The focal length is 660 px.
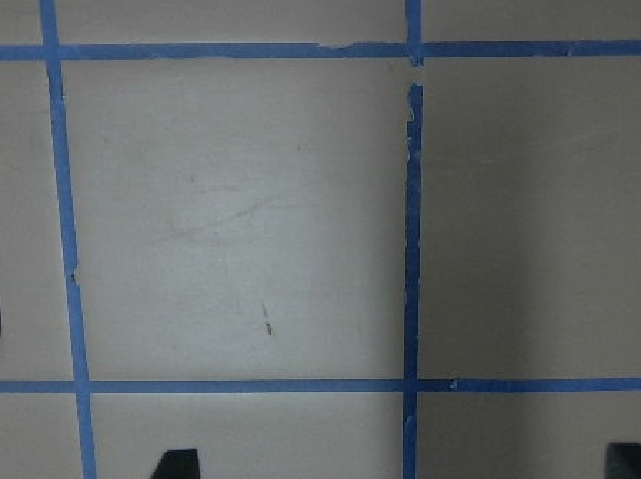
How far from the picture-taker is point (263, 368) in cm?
49.2

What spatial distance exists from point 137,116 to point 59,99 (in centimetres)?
5.4

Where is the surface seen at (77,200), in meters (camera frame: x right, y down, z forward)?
(-0.169, -0.028, 0.468)

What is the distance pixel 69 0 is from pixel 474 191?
0.299m

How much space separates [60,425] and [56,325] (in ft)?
0.262

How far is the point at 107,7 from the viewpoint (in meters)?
0.436

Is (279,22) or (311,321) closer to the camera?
(279,22)

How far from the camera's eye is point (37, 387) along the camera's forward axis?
1.653ft

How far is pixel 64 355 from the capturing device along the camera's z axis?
0.496 metres

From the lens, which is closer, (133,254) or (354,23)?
(354,23)

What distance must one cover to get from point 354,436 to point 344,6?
12.24 inches

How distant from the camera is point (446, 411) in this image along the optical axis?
49.3 centimetres

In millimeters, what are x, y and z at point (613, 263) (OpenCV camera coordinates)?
(208, 17, 460)

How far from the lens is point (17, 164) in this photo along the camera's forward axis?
0.464 metres

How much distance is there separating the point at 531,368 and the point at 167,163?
0.300 meters

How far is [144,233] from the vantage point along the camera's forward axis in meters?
0.472

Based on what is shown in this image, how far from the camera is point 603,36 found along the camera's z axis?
0.424m

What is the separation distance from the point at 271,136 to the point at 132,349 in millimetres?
189

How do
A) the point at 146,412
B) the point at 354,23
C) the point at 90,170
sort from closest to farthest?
the point at 354,23 < the point at 90,170 < the point at 146,412

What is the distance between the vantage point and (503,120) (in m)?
0.440

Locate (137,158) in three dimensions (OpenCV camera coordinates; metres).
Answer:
(-0.125, -0.056, 0.459)

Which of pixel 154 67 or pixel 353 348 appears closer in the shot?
pixel 154 67

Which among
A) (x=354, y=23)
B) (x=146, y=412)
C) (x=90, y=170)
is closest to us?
(x=354, y=23)
